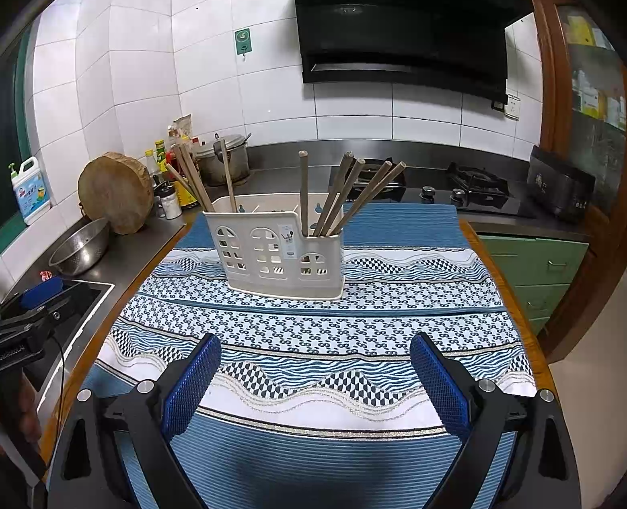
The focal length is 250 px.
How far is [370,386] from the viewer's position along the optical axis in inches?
9.77

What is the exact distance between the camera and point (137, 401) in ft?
0.172

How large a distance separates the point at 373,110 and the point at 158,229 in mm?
950

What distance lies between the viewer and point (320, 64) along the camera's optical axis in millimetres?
782

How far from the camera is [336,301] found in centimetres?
36.1

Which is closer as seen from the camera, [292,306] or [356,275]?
[292,306]

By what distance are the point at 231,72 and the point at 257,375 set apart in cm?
116.8

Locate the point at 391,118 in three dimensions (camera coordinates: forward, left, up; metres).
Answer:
(0.916, -0.332, 0.591)

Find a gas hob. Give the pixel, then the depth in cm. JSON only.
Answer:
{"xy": [475, 182], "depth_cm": 74.4}

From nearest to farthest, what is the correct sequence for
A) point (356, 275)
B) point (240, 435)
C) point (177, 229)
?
1. point (240, 435)
2. point (356, 275)
3. point (177, 229)

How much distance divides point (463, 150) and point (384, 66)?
50.8cm

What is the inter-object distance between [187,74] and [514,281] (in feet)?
5.387

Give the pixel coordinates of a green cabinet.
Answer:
(535, 271)

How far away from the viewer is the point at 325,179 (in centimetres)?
89.9

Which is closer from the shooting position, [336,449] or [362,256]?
[336,449]

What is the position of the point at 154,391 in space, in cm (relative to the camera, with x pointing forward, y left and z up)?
(5.9, 5.2, -4.3)

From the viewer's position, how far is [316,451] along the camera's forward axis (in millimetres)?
191

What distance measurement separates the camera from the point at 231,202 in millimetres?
361

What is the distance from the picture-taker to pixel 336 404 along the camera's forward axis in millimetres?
236
